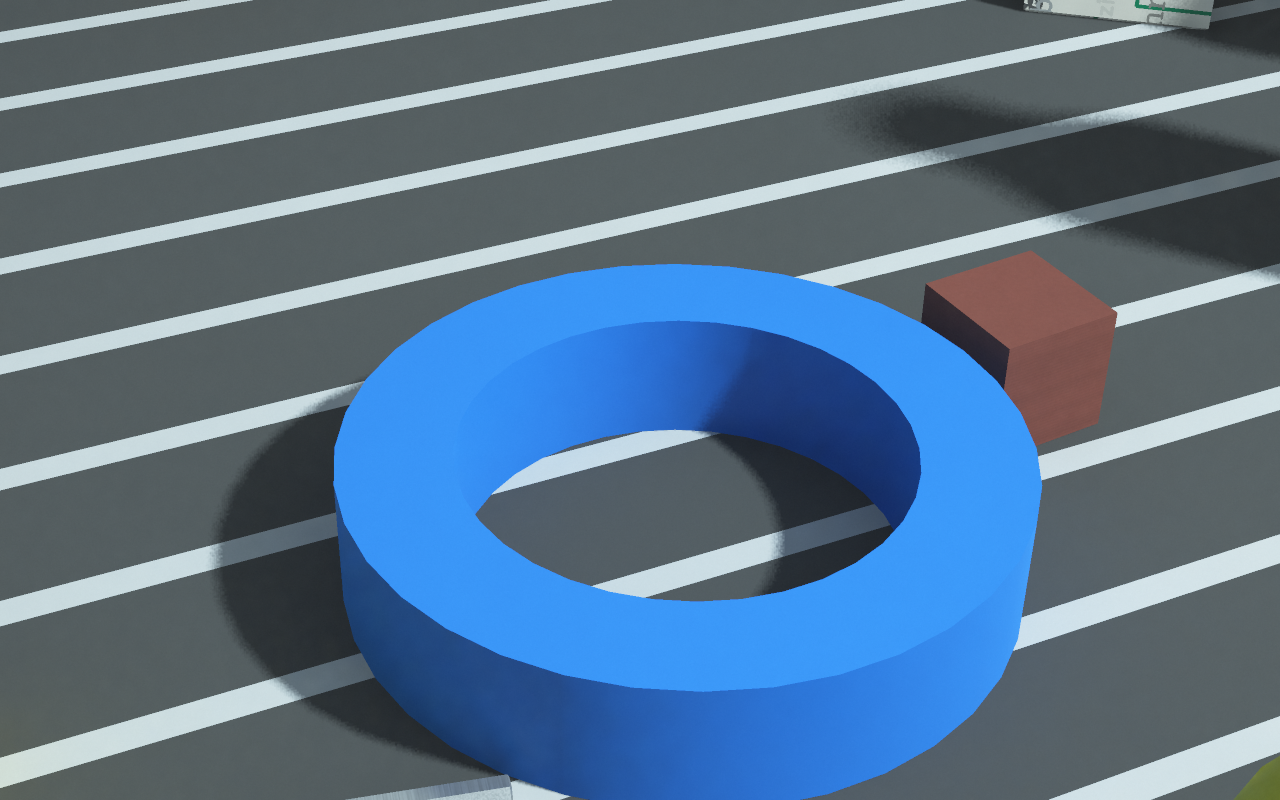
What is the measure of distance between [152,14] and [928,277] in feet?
0.718

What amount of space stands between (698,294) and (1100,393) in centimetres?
7.7

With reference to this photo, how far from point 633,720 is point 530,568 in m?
0.031

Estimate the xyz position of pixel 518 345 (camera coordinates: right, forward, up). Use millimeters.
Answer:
(-21, 361, 9)

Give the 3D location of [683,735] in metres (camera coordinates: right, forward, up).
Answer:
(0.006, 0.296, -0.048)

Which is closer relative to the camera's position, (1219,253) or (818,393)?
(818,393)

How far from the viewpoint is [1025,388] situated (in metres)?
0.370

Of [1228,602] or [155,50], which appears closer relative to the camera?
[1228,602]

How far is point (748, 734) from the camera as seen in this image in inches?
11.68

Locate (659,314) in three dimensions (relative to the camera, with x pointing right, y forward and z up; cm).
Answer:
(0.3, 37.0, 1.5)

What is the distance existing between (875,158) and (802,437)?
0.377 ft

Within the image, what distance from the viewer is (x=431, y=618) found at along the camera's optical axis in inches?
11.91

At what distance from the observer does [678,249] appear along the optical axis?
17.12 inches

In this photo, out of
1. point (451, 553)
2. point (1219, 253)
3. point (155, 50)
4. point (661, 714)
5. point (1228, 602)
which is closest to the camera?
point (661, 714)

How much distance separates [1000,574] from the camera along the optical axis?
1.026 ft

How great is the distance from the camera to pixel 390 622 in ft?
1.027

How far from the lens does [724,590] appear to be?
34.5cm

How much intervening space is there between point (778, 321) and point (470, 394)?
58 millimetres

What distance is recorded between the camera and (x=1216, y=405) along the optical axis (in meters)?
0.392

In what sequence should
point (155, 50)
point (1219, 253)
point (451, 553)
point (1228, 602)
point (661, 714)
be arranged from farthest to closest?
point (155, 50) → point (1219, 253) → point (1228, 602) → point (451, 553) → point (661, 714)

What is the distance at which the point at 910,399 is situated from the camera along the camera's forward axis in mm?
350

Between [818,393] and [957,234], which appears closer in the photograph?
[818,393]

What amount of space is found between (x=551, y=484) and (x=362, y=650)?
0.054m
